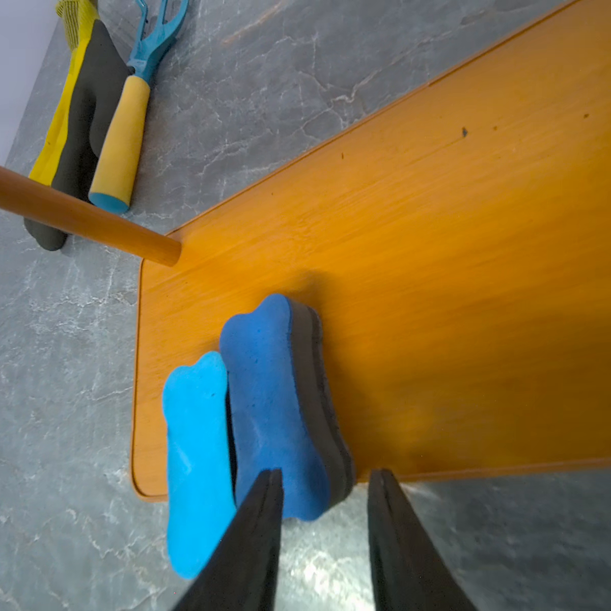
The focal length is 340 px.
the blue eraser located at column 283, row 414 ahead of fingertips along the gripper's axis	2 cm
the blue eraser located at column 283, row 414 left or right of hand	Left
